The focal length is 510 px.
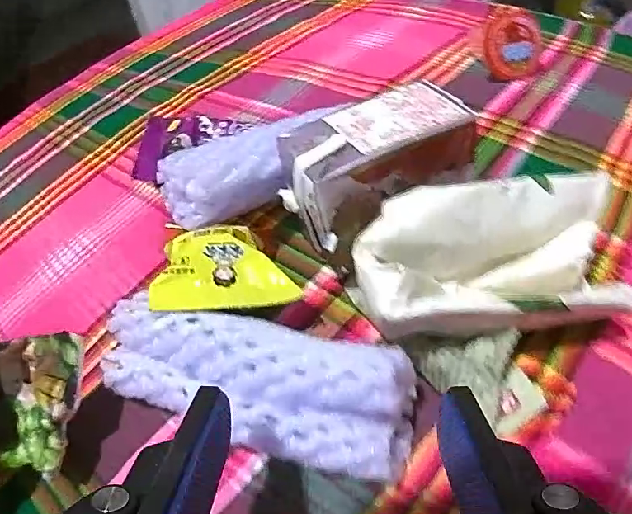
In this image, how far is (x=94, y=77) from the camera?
42.9 centimetres

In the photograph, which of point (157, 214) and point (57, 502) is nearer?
point (57, 502)

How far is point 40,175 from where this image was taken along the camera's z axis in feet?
1.05

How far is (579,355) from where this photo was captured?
15.7 centimetres

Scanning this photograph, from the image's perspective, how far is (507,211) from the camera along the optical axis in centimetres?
14.5

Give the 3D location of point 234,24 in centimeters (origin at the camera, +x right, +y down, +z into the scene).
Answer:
(-7.9, -22.5, 45.1)

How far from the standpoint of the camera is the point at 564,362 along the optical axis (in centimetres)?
15.7

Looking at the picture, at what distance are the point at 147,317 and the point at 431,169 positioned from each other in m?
0.12

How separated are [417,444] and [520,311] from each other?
5.3 centimetres

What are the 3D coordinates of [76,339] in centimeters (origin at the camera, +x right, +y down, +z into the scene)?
(-8.2, 2.8, 15.9)

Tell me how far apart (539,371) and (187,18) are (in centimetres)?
50.4

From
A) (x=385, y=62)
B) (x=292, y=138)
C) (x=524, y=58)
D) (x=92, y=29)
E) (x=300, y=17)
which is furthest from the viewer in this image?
(x=92, y=29)

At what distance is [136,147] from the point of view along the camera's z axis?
1.022 ft

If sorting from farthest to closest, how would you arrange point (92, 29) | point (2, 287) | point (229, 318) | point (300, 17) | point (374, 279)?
point (92, 29) > point (300, 17) > point (2, 287) > point (229, 318) > point (374, 279)

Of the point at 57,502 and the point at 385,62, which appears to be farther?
the point at 385,62

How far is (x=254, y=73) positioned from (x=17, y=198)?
0.633 feet

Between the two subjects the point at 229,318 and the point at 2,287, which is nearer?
the point at 229,318

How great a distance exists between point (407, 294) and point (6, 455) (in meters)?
0.14

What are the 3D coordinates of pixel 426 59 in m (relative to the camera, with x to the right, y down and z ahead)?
(0.076, -0.137, 0.328)

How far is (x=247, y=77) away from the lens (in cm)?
35.2

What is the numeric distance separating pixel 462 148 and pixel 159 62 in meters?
0.33

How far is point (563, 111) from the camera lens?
10.25 inches

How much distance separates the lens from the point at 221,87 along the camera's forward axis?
35.0 cm
